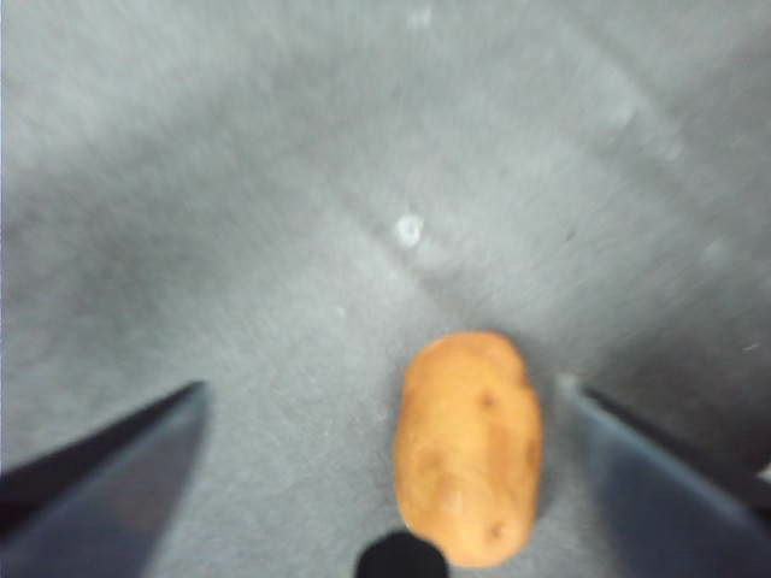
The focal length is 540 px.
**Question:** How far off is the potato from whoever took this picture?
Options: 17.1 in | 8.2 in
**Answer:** 8.2 in

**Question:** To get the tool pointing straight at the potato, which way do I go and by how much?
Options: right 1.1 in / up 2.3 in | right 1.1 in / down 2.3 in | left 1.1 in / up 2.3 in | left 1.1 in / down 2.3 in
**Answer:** right 1.1 in / down 2.3 in

